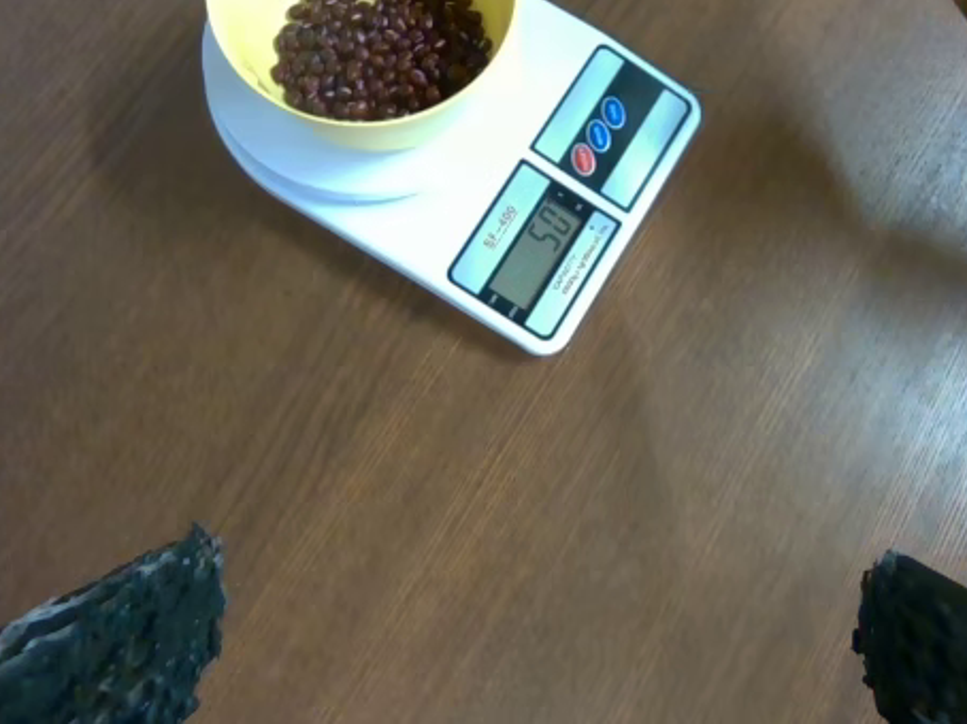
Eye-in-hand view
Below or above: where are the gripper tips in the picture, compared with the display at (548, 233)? The gripper tips appear below the display at (548, 233) in the picture.
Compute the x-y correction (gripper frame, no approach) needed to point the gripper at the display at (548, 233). You'd move 0.2 cm to the left and 2.4 cm down.
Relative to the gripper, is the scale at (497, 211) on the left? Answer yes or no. yes
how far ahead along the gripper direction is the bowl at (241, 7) Still 23.5 cm.
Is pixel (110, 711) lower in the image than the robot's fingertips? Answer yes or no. Yes.
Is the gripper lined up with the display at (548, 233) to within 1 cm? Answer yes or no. no
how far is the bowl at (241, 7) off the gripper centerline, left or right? I'd say 12.5 cm to the left.
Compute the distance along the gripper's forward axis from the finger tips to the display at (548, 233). 23.9 cm more.
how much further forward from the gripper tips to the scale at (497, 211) Estimated 24.0 cm.
